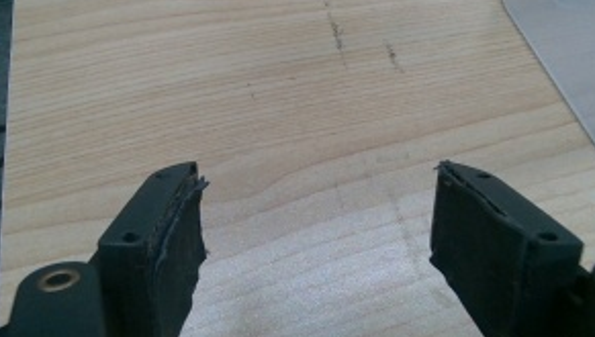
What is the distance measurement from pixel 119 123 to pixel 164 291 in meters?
0.126

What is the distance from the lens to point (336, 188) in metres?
0.168

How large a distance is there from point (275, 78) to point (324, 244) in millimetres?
76

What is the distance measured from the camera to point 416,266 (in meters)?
0.155

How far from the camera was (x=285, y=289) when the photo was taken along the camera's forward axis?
0.499 ft

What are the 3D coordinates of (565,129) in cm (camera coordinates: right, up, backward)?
(10.4, 1.5, -17.9)

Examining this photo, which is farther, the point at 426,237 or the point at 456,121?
the point at 456,121

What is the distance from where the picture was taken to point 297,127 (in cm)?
18.1

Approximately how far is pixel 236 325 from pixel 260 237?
0.031 meters

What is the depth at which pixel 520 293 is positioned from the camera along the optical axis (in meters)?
0.075

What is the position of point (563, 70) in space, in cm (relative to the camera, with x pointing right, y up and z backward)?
(11.1, 4.1, -19.1)

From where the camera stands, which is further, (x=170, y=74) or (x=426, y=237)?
(x=170, y=74)

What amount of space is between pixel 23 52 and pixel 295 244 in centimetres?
15.8

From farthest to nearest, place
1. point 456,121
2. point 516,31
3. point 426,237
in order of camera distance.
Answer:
1. point 516,31
2. point 456,121
3. point 426,237

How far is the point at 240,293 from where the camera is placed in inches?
5.96

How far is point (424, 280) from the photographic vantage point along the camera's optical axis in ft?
0.501

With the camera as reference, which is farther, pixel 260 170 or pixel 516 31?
pixel 516 31

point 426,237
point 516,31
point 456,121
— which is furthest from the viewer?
point 516,31

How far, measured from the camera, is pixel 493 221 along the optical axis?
0.081m

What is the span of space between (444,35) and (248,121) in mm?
96

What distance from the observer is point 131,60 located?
0.650 feet

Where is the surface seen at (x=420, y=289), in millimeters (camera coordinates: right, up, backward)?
(41, -41, -152)
